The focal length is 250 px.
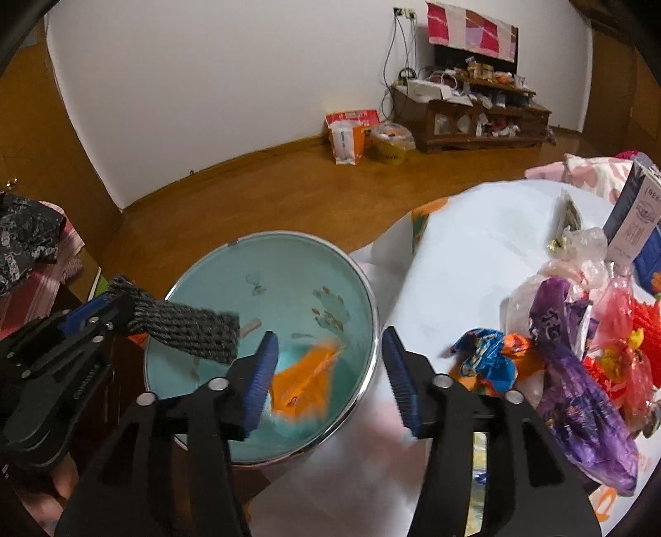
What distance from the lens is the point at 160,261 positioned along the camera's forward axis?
3.963 feet

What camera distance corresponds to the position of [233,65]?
1165 mm

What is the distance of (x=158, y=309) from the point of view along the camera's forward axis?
0.165 meters

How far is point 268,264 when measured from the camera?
0.952ft

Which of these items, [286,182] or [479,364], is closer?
[479,364]

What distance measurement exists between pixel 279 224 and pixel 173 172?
117.3 centimetres

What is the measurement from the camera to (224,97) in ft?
4.359

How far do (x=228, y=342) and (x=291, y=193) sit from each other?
4.298 feet

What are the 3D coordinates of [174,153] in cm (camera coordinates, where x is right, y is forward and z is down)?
(-114.2, 151.3, -88.6)

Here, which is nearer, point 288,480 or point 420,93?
point 288,480

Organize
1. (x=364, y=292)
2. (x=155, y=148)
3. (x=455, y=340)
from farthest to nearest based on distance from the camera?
(x=155, y=148) → (x=364, y=292) → (x=455, y=340)

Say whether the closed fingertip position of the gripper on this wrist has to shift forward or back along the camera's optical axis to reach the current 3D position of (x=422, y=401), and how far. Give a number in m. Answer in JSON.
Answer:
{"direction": "back", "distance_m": 0.061}

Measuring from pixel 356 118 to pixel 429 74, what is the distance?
774 mm

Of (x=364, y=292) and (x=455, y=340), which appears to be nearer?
(x=455, y=340)

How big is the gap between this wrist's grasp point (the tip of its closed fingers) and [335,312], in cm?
18.7

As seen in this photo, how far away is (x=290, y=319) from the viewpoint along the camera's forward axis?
1.180 ft

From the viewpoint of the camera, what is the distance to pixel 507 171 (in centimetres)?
131.4

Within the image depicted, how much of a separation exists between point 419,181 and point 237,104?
1294mm

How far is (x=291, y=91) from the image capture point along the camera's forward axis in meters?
1.414

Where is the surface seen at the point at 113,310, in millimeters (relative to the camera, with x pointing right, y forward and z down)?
(-144, 126, 26)

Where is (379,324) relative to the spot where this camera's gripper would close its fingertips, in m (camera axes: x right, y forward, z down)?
(0.037, 0.051, 0.002)

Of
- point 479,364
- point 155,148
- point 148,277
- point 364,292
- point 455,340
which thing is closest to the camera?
point 479,364

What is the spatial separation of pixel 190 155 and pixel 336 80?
3.931 ft

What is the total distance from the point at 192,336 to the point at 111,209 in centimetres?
214.0

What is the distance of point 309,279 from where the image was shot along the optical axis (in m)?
0.295

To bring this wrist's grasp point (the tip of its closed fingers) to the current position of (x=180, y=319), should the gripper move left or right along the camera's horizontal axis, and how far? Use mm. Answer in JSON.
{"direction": "left", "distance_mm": 114}

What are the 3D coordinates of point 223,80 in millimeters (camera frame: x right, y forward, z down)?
(-679, 1231, -1259)
